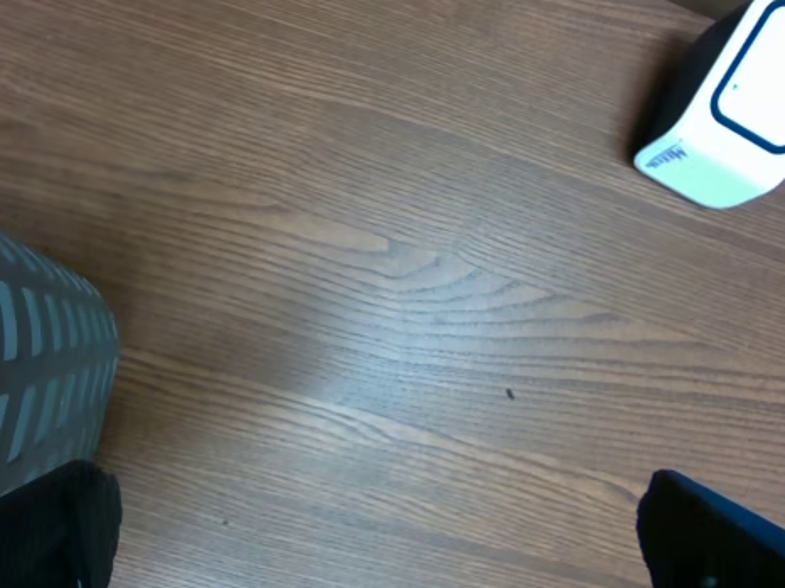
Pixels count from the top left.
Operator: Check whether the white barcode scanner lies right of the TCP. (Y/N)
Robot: Y.
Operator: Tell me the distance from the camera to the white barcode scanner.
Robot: The depth is 35.6 cm.
